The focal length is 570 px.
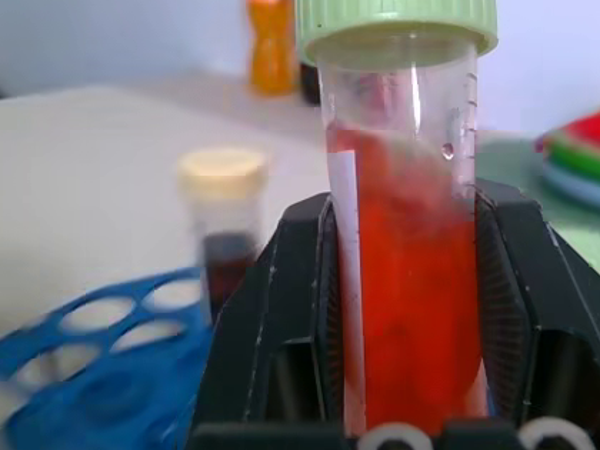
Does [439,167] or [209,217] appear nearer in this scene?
[439,167]

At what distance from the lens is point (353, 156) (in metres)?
0.09

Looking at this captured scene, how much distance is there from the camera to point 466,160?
3.30 inches

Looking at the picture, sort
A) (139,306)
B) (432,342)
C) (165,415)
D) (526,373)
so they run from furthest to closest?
(139,306)
(165,415)
(432,342)
(526,373)

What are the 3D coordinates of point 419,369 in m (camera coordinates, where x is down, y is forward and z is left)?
(0.022, 0.086, -0.019)

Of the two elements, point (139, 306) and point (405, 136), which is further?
point (139, 306)

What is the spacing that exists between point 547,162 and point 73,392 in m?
0.42

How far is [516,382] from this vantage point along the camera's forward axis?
67 mm

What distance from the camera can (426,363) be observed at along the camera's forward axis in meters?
0.09

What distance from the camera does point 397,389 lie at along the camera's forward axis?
0.287ft

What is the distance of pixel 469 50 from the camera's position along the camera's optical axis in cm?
8.2

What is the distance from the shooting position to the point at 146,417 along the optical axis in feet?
0.67

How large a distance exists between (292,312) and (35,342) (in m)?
0.21

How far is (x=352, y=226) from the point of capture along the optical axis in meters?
0.09

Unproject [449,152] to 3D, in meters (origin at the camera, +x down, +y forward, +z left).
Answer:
(-0.011, 0.082, -0.022)

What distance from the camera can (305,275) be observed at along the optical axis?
75mm

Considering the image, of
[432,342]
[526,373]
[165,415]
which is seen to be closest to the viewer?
[526,373]

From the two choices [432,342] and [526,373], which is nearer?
[526,373]

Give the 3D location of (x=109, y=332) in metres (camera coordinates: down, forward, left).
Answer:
(0.045, 0.250, 0.080)

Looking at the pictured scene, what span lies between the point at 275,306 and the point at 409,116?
3.3 cm

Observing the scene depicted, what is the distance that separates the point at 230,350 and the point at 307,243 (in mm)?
21

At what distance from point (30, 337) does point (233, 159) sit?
0.371ft
